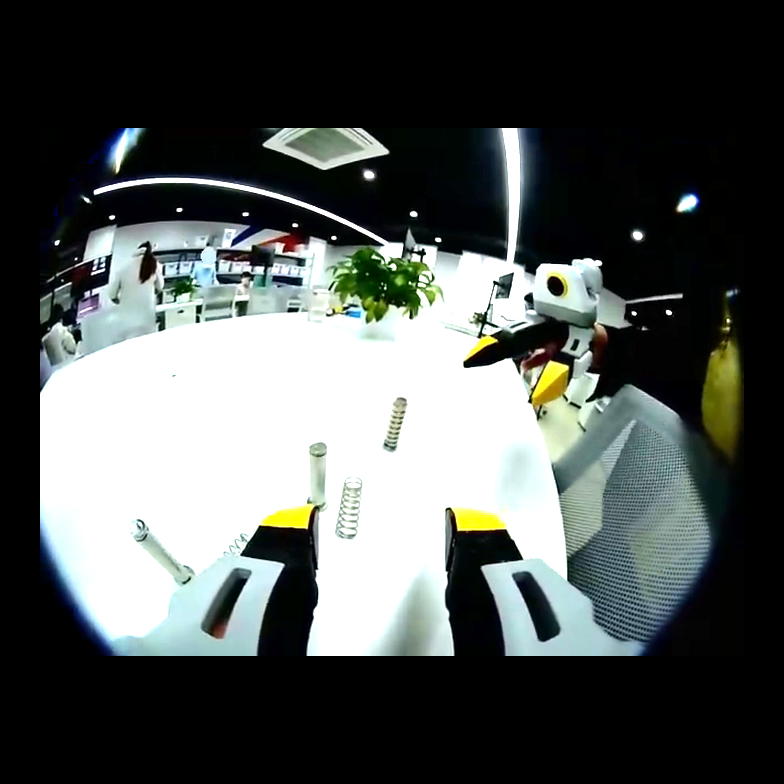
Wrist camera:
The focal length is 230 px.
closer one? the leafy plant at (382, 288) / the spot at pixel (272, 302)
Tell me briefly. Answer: The leafy plant at (382, 288), it seems.
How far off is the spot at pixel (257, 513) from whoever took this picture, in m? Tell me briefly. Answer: 0.14 m from the camera.
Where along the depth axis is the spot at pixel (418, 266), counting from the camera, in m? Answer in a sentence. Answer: The depth is 0.66 m.
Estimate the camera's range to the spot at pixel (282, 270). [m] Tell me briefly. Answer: Roughly 4.79 m from the viewpoint.
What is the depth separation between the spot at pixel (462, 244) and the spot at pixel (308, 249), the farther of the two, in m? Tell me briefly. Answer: Something like 0.92 m.
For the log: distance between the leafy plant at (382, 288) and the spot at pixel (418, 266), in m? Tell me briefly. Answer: 0.14 m
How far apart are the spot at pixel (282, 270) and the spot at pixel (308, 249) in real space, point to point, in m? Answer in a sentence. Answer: My estimate is 1.10 m.
